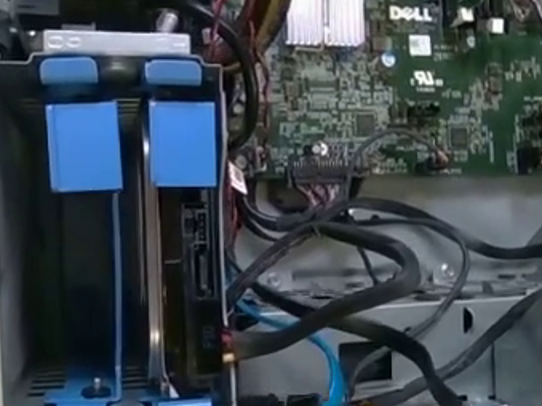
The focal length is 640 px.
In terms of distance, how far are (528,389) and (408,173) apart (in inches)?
5.69

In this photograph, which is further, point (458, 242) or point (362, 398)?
point (458, 242)

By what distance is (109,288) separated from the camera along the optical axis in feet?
1.069

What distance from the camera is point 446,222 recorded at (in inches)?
15.15

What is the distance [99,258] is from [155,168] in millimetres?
151

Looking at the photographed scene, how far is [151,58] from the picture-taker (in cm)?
19.5

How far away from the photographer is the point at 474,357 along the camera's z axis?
0.877 feet

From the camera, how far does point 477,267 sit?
1.224ft

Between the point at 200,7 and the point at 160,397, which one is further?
the point at 200,7

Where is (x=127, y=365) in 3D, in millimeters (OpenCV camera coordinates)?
(-51, 58, 221)

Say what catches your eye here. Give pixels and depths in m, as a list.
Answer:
- disk (191,272): 0.197 m

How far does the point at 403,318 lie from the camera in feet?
0.899

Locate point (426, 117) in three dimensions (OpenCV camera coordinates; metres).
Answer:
(0.088, -0.049, 0.371)

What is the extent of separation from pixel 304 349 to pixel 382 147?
14.6 cm

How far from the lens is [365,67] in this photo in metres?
0.362

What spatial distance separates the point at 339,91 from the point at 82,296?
17.8 cm

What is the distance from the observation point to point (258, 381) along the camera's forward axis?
25.1cm

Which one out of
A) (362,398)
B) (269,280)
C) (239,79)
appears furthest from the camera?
(269,280)
